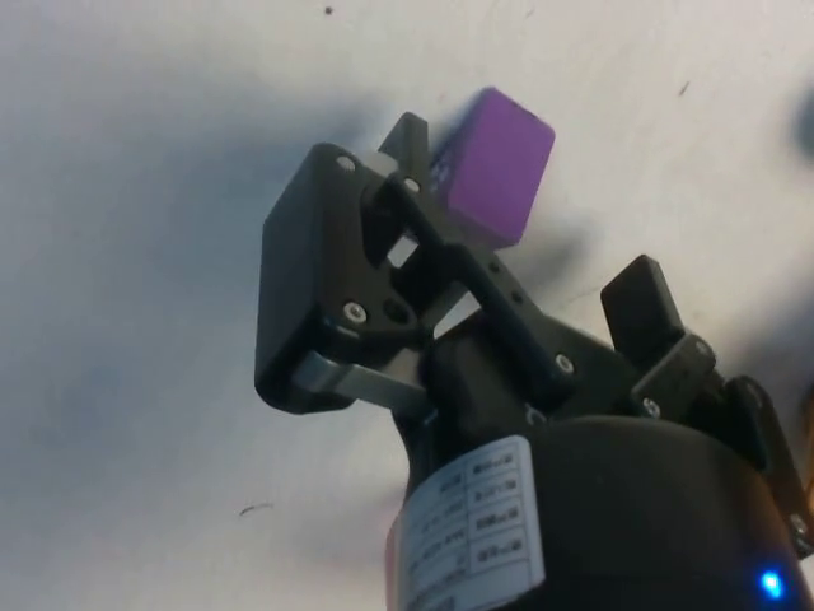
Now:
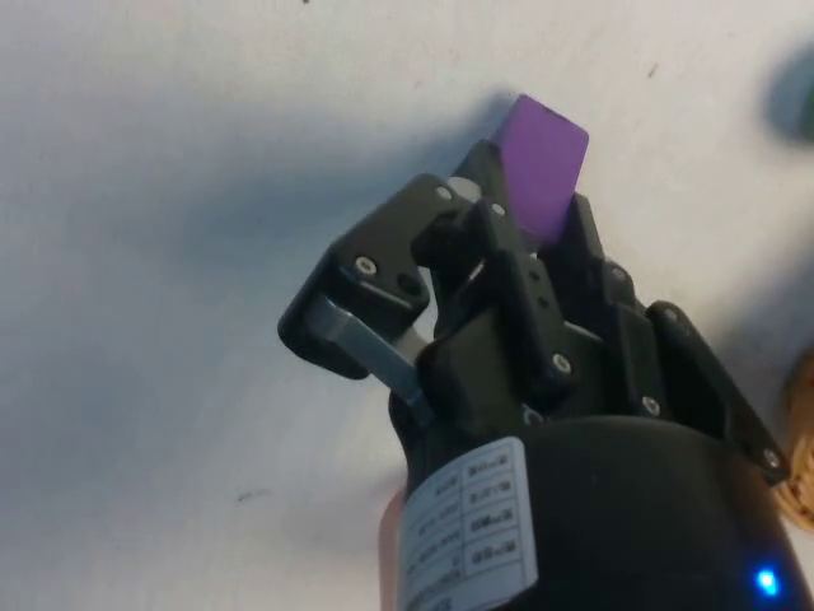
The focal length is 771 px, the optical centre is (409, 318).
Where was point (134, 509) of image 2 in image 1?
[132, 521]
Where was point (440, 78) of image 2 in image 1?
[464, 91]
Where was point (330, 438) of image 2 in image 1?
[335, 452]
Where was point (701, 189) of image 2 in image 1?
[727, 208]
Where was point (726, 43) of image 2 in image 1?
[761, 62]
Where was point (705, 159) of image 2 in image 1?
[732, 179]
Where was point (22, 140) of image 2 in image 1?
[25, 147]
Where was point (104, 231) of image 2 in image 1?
[109, 241]
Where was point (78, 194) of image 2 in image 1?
[82, 203]
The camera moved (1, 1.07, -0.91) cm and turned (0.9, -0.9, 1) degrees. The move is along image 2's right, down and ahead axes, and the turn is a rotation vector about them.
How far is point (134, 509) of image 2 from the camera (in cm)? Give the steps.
In image 1: (132, 521)
Lens distortion: small
Without the rotation = (132, 521) rotated by (-0.9, 0.9, -1) degrees = (148, 538)
Disparity in y = 538 - 509 = 29 px
Pixels from centre = 538 - 318 = 220 px
Depth = (focal length × move down - pixels from centre × move ahead) / disparity = (771 × 1.07 - 220 × (-0.91)) / 29 = (824.97 - (-200.2)) / 29 = 1025.17 / 29 = 35.4 cm
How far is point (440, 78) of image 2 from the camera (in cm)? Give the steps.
In image 1: (464, 91)
Lens distortion: small
Without the rotation = (464, 91) rotated by (-0.9, 0.9, -1) degrees = (472, 103)
Disparity in x = 472 - 440 = 32 px
Pixels from centre = 472 - 409 = 63 px
Depth = (focal length × move right - pixels from centre × move ahead) / disparity = (771 × 1 - 63 × (-0.91)) / 32 = (771 - (-57.33)) / 32 = 828.33 / 32 = 25.9 cm
